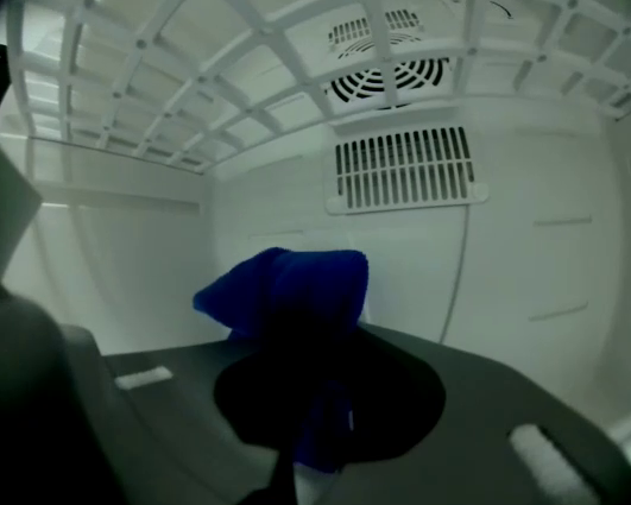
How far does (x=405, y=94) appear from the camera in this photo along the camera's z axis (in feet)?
0.206

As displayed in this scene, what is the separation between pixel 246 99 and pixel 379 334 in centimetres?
13.7

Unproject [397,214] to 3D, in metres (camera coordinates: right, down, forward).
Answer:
(0.050, -0.023, 0.101)

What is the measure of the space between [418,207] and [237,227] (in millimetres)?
150

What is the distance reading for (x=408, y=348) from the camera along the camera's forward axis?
6.9cm

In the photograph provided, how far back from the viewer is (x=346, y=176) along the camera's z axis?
0.113 metres

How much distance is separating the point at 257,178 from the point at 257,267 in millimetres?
86

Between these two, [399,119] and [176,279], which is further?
[176,279]

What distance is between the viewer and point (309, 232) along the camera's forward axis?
0.129 meters

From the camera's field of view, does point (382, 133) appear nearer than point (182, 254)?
Yes

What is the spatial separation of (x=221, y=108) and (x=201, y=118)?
30mm

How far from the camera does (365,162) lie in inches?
4.20

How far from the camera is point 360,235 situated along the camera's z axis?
0.113 metres

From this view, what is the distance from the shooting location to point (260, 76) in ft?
0.450

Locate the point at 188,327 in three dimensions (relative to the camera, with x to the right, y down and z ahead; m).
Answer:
(-0.117, 0.070, 0.146)

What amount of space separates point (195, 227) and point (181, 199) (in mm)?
29

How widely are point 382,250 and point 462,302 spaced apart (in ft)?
0.198

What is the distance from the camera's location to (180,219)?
141 millimetres

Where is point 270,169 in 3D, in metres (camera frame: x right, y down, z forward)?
(-0.039, -0.069, 0.140)

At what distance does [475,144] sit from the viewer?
0.072m

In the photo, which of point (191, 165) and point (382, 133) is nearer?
point (382, 133)
